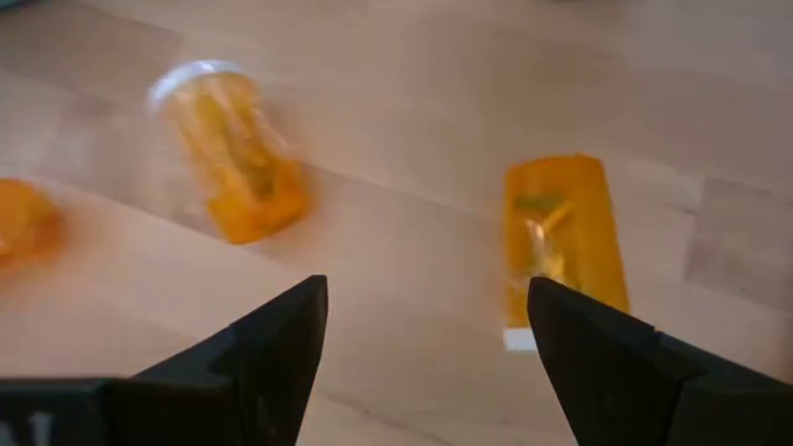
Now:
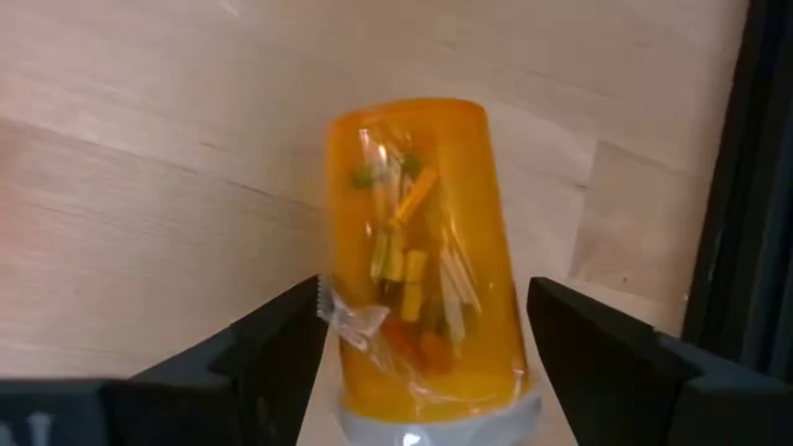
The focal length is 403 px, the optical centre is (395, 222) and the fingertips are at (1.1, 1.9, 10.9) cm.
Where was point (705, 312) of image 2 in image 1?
out of view
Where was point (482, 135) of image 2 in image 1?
[599, 178]
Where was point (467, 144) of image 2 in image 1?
[588, 184]
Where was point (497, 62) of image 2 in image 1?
[618, 128]
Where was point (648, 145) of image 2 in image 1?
[761, 180]
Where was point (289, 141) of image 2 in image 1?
[483, 182]
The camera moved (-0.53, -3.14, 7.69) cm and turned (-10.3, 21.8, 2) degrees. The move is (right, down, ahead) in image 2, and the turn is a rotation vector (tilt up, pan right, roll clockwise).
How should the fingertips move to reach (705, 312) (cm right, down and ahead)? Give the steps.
Match in image 1: out of view, so can't triangulate
Depth by eye ≈ 14.3 cm
Right of the camera ≈ 11.2 cm
Down from the camera ≈ 3.2 cm
From the fingertips = (right, down, depth) − fingertips = (11.2, 3.2, 14.3) − (1.1, 1.9, 10.9) = (10.1, 1.3, 3.4) cm
Is that point where the fingertips would close? no
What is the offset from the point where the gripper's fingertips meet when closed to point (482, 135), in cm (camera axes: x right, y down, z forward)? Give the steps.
Match in image 1: (599, 178)
Lens distortion: small
Without the rotation = (599, 178) rotated by (10.3, -21.8, -2) degrees = (431, 106)
Shift in x = 431 − 482 = -51 px
Pixels from centre = 431 − 395 = 36 px
Depth = (focal length × move right − pixels from centre × move ahead) ÷ shift = (403 × (-0.53) − 36 × 7.69) ÷ (-51) = (-213.59 − 276.84) ÷ (-51) = -490.43 ÷ (-51) = 9.6 cm
Right of the camera = (x − centre x) × depth ÷ focal length = (482 − 395) × 9.6 ÷ 403 = 2.1 cm
Down from the camera = (y − centre y) × depth ÷ focal length = (135 − 222) × 9.6 ÷ 403 = -2.1 cm
From the fingertips = (right, down, depth) − fingertips = (2.1, -2.1, 9.6) − (1.1, 1.9, 10.9) = (1.0, -4.0, -1.3) cm
Is that point where the fingertips would close? no
